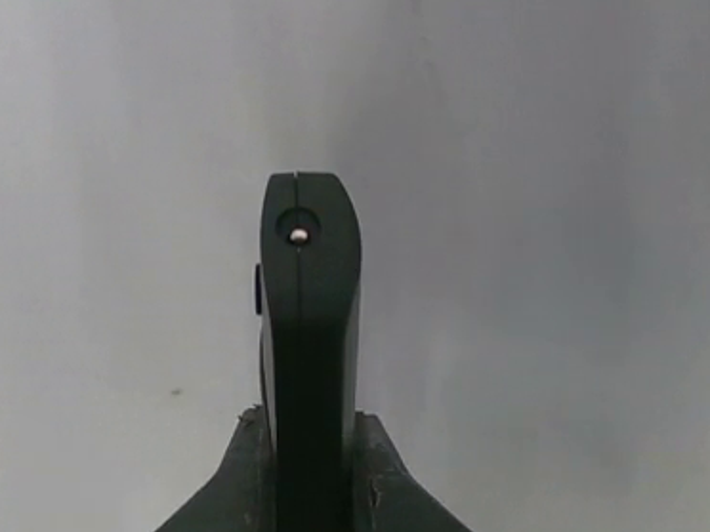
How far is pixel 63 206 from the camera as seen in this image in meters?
0.210

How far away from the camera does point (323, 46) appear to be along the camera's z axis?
6.08 inches

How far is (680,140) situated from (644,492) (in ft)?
0.210

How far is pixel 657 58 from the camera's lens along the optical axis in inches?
4.84

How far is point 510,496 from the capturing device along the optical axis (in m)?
0.153

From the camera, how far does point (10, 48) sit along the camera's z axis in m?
0.208

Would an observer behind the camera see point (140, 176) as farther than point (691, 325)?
Yes

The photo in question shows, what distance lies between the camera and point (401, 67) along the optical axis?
146mm

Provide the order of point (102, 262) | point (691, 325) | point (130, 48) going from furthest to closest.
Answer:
point (102, 262)
point (130, 48)
point (691, 325)

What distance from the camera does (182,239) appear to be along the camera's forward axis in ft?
0.614

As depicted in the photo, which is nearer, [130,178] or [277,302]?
[277,302]

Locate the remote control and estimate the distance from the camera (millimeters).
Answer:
(313,285), 89 millimeters

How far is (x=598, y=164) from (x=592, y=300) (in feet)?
0.079

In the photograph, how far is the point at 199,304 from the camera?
189mm

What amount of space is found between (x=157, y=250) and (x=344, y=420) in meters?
0.113

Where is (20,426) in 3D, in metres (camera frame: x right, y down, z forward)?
(-0.115, 0.055, 0.249)

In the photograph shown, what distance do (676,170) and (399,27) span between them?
0.186ft

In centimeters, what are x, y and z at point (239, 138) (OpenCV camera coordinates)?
(-2.6, -2.9, 17.1)
